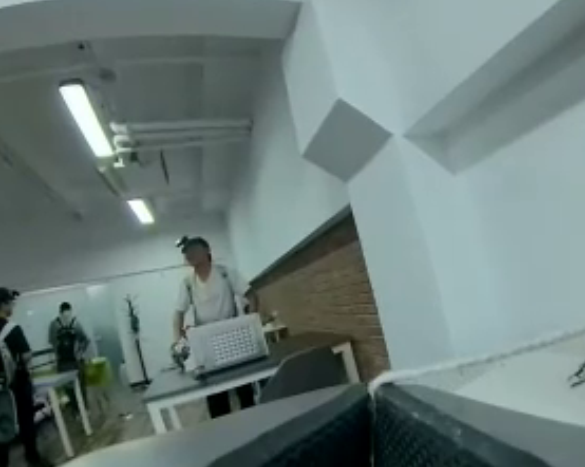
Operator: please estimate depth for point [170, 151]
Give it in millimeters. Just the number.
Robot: 4091
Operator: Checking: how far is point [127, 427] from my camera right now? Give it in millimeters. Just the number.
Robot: 3678
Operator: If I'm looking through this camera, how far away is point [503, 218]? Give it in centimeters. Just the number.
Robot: 79.4
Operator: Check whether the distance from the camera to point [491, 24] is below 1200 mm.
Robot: Yes
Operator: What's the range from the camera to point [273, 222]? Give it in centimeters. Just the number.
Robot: 297.1
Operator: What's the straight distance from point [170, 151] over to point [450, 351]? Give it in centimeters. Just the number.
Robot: 410.2
